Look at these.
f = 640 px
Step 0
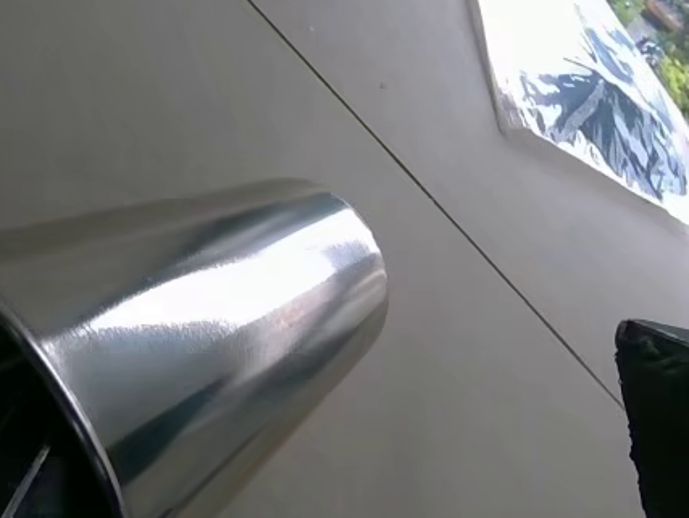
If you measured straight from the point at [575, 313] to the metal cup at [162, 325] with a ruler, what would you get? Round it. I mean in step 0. 27 centimetres
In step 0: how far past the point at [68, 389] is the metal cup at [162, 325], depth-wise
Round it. 2 centimetres
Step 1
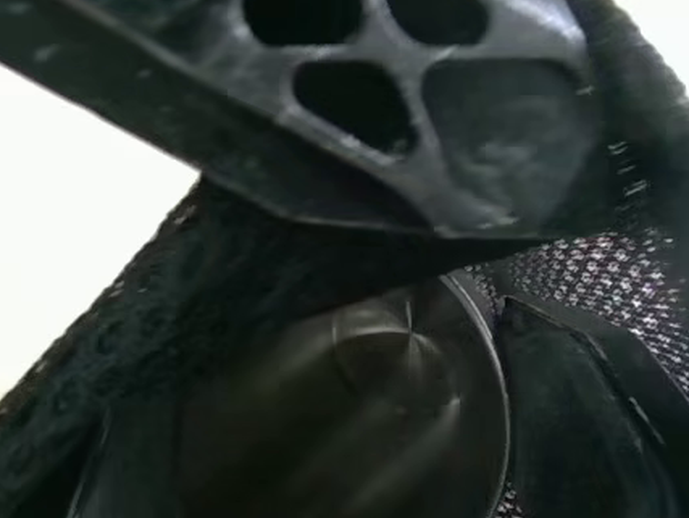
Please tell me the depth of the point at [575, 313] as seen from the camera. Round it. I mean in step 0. 32 centimetres
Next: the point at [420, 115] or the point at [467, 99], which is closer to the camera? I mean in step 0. the point at [420, 115]
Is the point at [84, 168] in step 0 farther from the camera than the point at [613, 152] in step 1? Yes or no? yes
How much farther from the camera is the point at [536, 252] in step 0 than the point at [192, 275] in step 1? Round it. 25 centimetres
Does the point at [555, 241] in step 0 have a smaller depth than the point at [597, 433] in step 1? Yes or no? no
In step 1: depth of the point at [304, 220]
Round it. 6 centimetres
